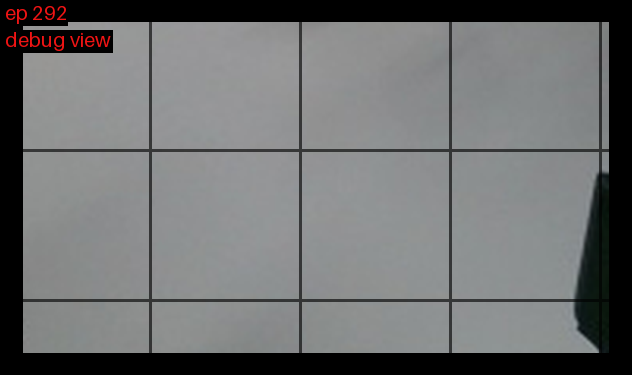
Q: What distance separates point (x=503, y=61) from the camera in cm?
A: 30.2
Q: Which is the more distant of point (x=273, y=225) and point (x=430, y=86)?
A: point (x=430, y=86)
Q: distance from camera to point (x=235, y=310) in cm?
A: 20.1
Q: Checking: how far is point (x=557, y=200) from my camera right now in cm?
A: 25.0
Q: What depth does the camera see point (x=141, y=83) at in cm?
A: 26.3
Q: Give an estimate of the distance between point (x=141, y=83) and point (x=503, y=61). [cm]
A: 15.3
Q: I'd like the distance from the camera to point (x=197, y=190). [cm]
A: 23.0
